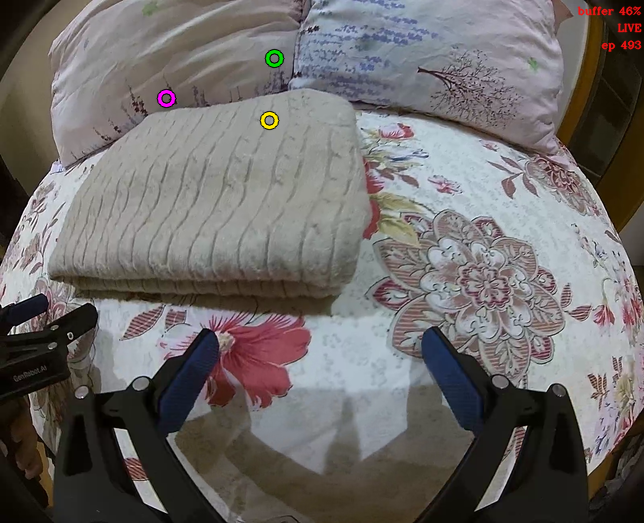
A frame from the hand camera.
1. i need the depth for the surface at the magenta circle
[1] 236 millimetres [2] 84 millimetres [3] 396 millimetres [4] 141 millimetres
1
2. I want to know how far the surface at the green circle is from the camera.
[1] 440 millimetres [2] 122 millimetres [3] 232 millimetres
3
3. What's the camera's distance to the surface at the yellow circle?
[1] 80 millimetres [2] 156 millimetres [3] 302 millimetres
2
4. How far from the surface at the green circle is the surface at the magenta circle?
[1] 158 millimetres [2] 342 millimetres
1
